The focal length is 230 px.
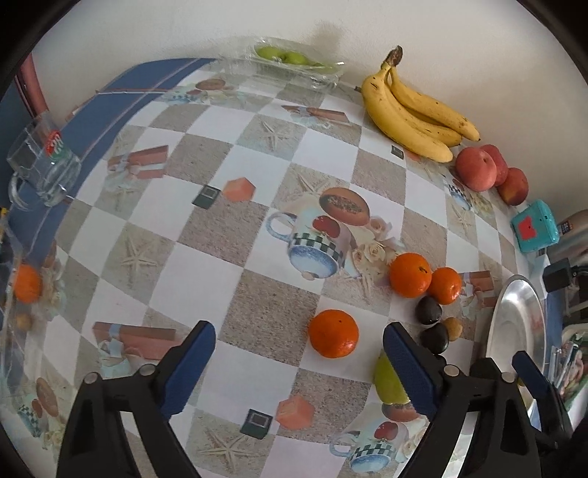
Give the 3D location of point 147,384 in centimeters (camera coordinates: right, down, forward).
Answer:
(-4.7, 3.9, 5.1)

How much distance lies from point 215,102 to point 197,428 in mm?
368

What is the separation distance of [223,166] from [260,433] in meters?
0.246

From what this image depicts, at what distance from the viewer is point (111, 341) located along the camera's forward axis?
0.136 m

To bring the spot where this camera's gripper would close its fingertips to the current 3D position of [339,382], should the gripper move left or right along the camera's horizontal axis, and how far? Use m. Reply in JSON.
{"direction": "right", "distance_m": 0.033}

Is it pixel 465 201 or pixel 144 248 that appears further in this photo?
pixel 465 201

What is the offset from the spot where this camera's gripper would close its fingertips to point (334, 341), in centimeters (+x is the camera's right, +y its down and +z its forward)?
(2.5, 2.1, 1.4)

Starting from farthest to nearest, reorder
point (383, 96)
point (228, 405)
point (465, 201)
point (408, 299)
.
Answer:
point (465, 201), point (383, 96), point (408, 299), point (228, 405)

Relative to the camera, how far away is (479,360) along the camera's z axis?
0.588 ft

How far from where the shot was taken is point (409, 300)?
19.4 centimetres

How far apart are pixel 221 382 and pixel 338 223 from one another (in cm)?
17.1

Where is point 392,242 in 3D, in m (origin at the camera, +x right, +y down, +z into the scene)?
(0.094, -0.016, 0.211)

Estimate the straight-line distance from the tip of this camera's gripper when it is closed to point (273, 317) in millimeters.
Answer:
46

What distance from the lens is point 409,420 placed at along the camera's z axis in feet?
0.507

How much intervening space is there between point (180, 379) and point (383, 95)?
35.6cm

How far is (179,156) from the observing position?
0.204 meters

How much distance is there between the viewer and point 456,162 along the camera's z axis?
272mm

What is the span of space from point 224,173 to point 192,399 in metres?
0.206

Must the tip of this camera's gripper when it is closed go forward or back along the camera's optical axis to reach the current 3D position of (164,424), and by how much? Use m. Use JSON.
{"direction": "back", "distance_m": 0.092}

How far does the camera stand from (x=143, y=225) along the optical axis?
0.175 meters

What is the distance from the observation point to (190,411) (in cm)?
13.3

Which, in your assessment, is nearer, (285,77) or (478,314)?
(478,314)

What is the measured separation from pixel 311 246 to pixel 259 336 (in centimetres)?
8.7

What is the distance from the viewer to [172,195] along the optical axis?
0.189m

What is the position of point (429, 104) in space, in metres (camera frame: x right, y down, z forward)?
(0.197, -0.231, 0.237)

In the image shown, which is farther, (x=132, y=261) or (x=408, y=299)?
(x=408, y=299)

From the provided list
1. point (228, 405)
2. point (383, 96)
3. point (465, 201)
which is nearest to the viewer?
point (228, 405)
